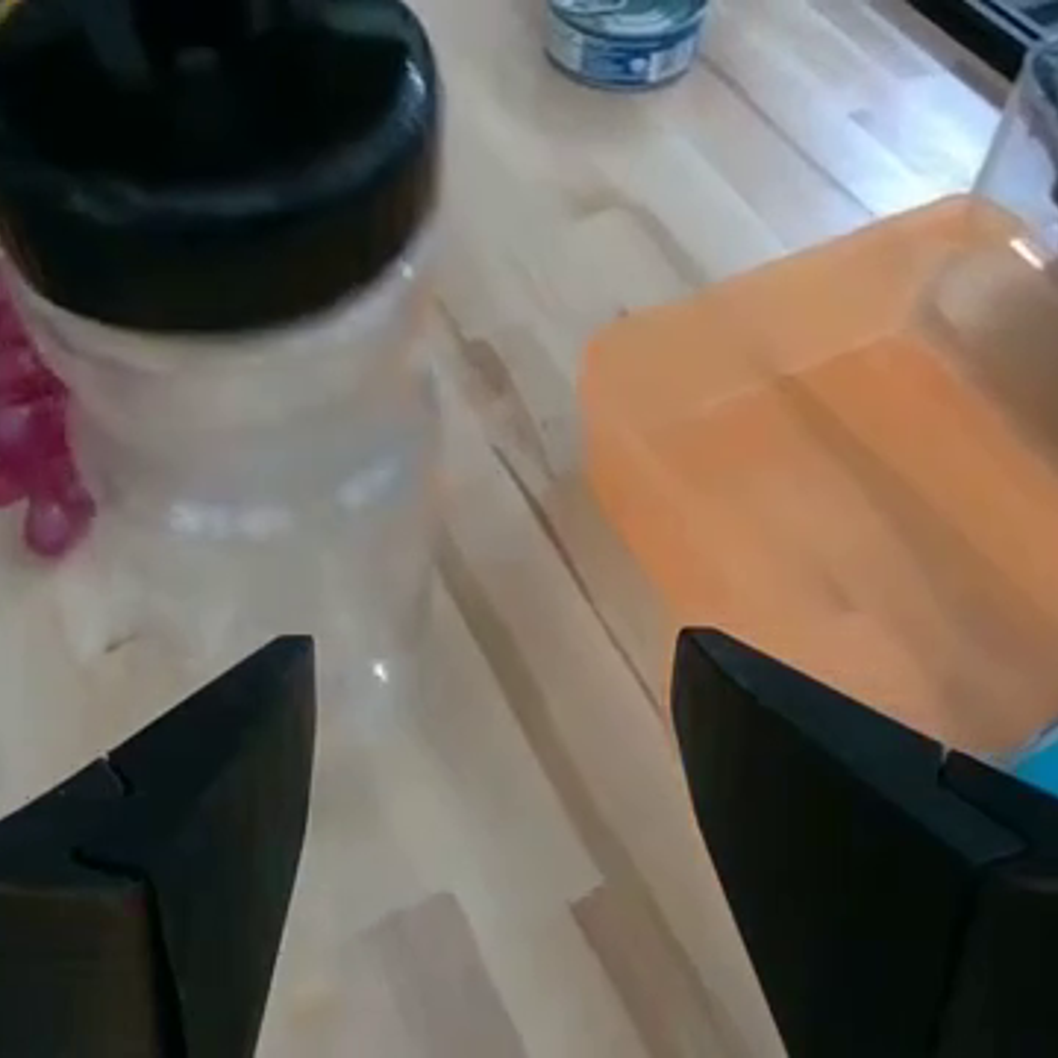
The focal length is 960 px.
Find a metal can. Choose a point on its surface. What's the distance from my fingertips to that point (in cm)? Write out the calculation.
Where the fingertips would meet: pixel (517, 682), depth: about 10.9 cm
Metal can: pixel (621, 42), depth: about 48.6 cm
Ahead = object depth - fingertip depth = 48.6 - 10.9 = 37.7 cm
Right of the fingertips: about 9.0 cm
Down from the fingertips: about -26.1 cm
Straight-line distance = sqrt(ahead^2 + right^2 + down^2) = sqrt(37.7^2 + 9.0^2 + (-26.1)^2) = 46.7 cm
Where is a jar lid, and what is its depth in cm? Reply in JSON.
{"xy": [204, 136], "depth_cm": 11.3}
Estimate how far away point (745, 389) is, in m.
0.39
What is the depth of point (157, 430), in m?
0.14
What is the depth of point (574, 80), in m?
0.51
